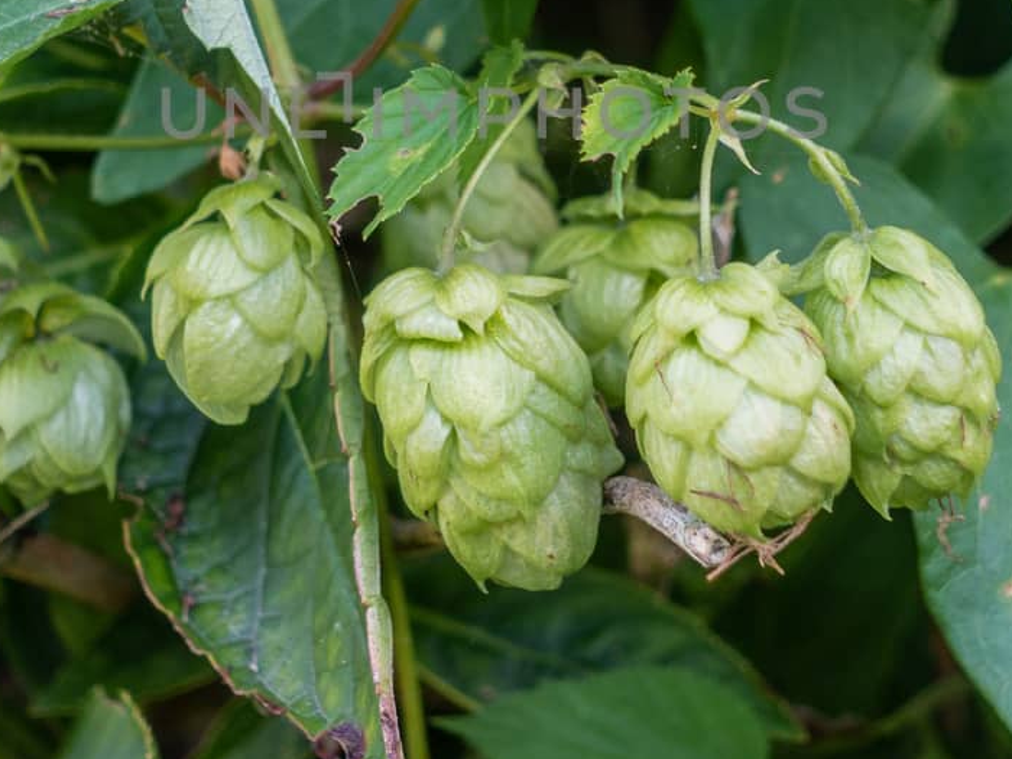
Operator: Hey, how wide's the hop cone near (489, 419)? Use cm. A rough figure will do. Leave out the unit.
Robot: 2
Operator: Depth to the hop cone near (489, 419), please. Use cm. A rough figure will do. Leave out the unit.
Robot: 26
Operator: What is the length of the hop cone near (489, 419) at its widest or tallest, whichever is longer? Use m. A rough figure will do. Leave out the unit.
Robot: 0.04
